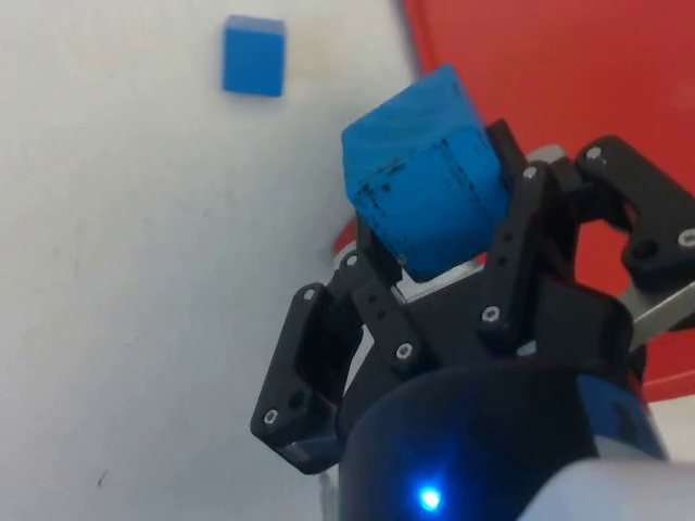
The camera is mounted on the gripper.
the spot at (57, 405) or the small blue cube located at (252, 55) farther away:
the spot at (57, 405)
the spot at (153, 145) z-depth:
34.9cm
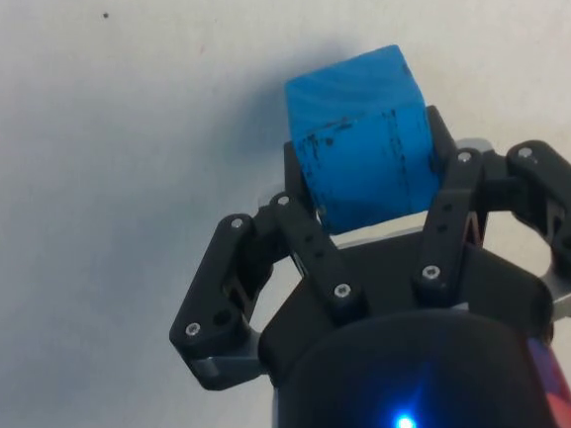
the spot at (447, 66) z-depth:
29.2cm
